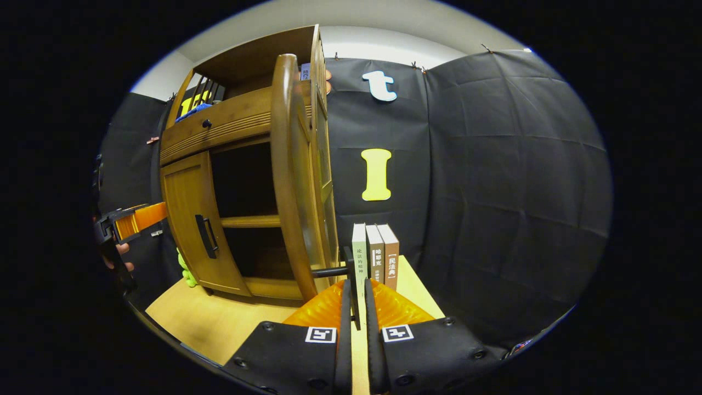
Query: How much extra distance from the camera does pixel (x=462, y=292) have compared with pixel (x=215, y=245)? In cm, please. Round it. Format: JSON
Result: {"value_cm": 38}
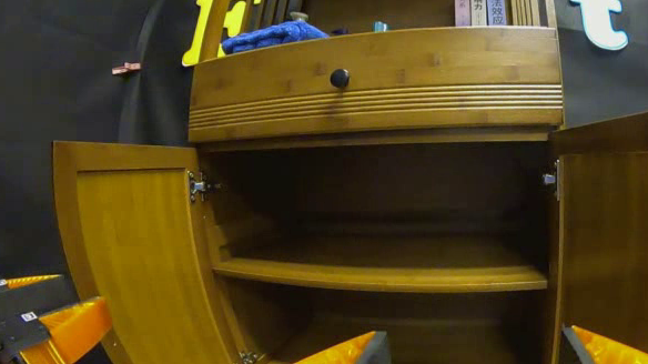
Query: How much extra distance from the camera does pixel (x=504, y=151) have compared with pixel (x=232, y=261)? In cm, please. Round it. Format: JSON
Result: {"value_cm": 15}
